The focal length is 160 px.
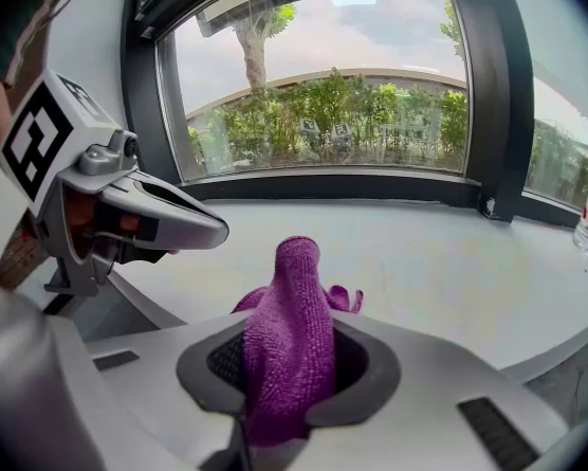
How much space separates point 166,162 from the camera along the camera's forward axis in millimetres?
429

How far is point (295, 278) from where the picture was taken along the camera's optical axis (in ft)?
0.290

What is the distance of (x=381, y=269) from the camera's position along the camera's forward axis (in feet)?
0.522

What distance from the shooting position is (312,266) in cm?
9.4

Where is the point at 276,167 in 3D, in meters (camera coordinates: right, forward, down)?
(-0.046, 0.402, -0.180)

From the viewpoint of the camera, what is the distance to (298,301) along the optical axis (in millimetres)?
78

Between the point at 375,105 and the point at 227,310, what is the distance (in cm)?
44.7

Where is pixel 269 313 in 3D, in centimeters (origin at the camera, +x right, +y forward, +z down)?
(-1.3, 8.0, 4.1)

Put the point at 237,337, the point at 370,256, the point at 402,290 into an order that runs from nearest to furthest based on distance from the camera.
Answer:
the point at 237,337, the point at 402,290, the point at 370,256

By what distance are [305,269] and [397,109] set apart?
1.297 feet

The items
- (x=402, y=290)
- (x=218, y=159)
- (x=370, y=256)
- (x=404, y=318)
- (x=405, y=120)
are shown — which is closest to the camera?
(x=404, y=318)

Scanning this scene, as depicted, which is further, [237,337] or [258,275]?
[258,275]

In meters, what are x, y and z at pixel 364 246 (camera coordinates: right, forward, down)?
(0.089, 0.193, 0.014)

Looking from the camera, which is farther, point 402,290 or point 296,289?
point 402,290

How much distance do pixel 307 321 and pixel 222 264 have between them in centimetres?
16.7

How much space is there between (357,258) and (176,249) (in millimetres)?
179

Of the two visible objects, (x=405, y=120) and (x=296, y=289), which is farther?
(x=405, y=120)

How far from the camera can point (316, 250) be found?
4.13 inches

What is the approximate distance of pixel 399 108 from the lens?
0.818 feet

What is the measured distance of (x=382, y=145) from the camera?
0.999 ft

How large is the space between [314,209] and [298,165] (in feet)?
0.529

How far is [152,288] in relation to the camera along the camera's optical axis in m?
0.175

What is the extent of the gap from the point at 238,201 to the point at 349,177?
0.844 ft
